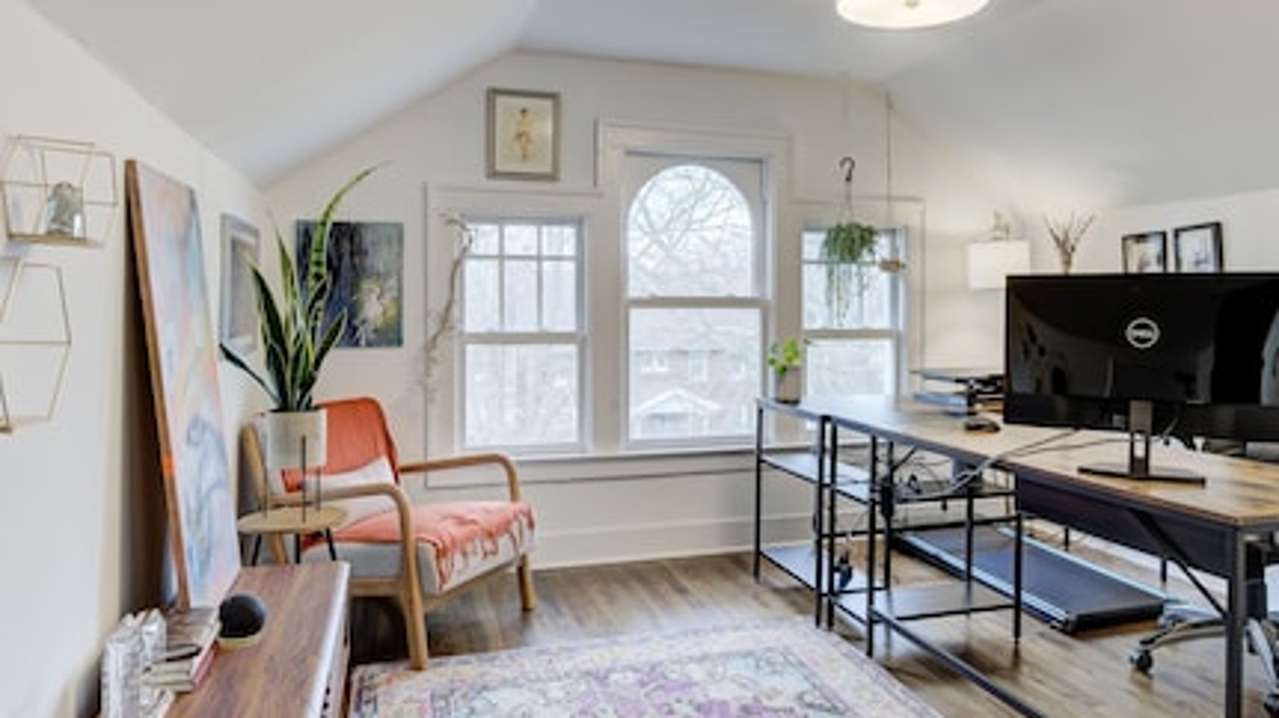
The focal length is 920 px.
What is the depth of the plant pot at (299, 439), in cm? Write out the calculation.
Endpoints: (266, 439), (327, 439)
Actual size: about 18.5 cm
Apparent size = 327 - 266 = 61 px
Distance from the camera = focal length * actual size / apparent size = 920 * 18.5 / 61 = 279.0 cm
